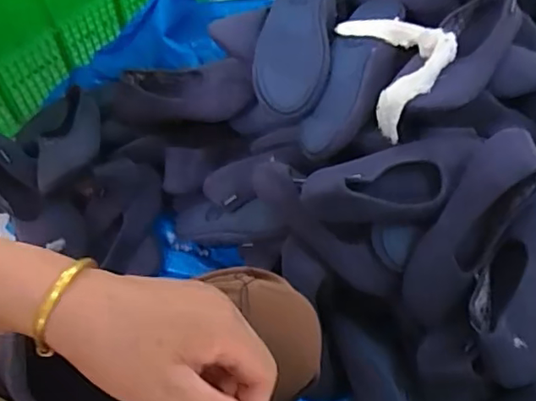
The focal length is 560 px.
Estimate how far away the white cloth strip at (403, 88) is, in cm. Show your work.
Opposite edges: (394, 18), (394, 144)
True span: about 16.8 cm
Span in pixels = 144 - 18 = 126 px
Distance from the camera = focal length * true span / span in pixels = 560 * 16.8 / 126 = 74.7 cm
